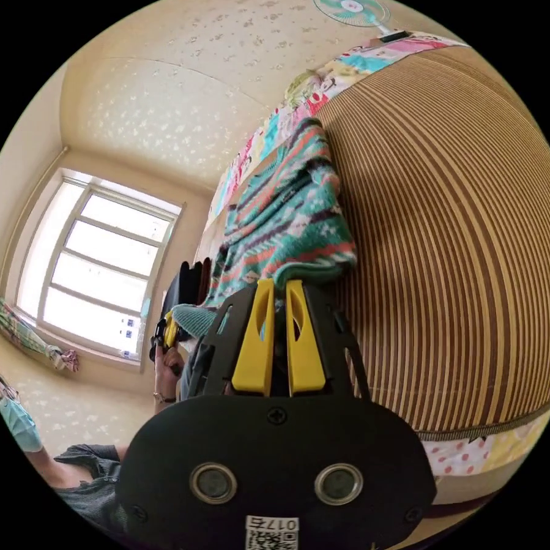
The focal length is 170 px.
Prompt: camera to the surface at 172,301 distance pls
A. 183.6 cm B. 88.2 cm
Response: B. 88.2 cm

Prompt: Which of the surface at 177,189 and the surface at 328,352 is at the front, depth-wise?
A. the surface at 177,189 B. the surface at 328,352
Response: B. the surface at 328,352

Prompt: depth from camera for the surface at 171,142
A. 134.9 cm B. 240.7 cm
Response: A. 134.9 cm

Prompt: Tell me the distance from the viewpoint to the surface at 252,357.
A. 3.0 cm B. 2.0 cm C. 6.7 cm D. 4.5 cm
Response: C. 6.7 cm

Prompt: Say the depth of the surface at 218,384.
A. 5.6 cm B. 3.4 cm C. 9.3 cm
Response: A. 5.6 cm

Prompt: depth from camera for the surface at 242,369
A. 1.0 cm B. 3.3 cm C. 6.3 cm D. 1.8 cm
Response: C. 6.3 cm

Prompt: The surface at 177,189 and the surface at 172,301: distance?
A. 271.7 cm B. 184.7 cm
Response: B. 184.7 cm

